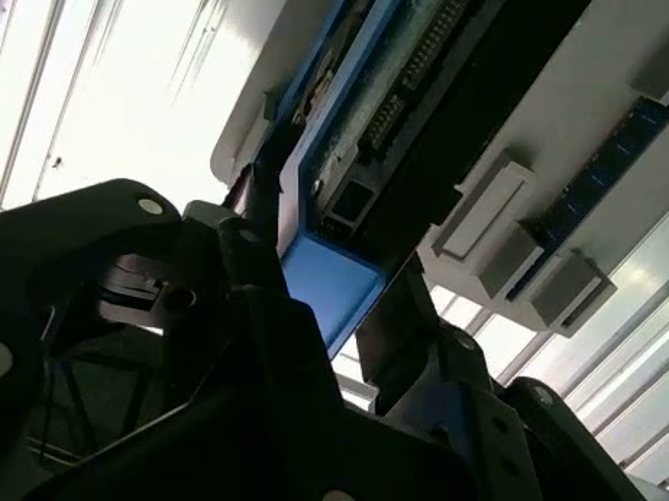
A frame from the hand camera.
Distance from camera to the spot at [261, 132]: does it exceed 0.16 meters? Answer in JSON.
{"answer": true}

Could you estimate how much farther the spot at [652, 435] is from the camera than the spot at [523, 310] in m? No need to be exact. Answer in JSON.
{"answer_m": 0.06}

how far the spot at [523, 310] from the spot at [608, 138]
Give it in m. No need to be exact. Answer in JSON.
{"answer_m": 0.10}

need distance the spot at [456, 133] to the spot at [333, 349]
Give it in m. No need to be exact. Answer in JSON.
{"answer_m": 0.05}

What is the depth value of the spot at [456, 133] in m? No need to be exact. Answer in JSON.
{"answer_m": 0.11}

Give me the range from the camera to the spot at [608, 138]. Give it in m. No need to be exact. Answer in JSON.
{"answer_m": 0.27}

